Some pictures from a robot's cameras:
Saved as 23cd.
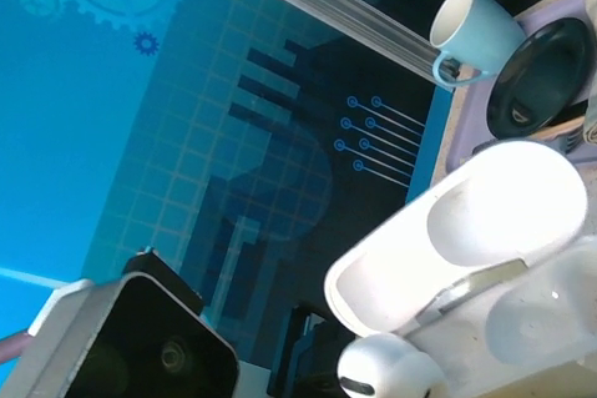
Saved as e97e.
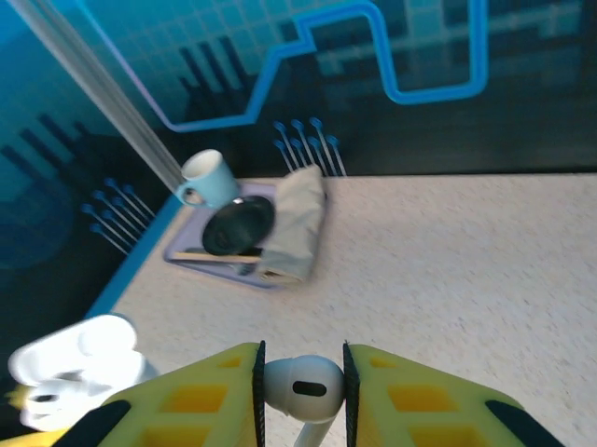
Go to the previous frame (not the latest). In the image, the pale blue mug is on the right.
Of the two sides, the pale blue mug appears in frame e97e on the left.
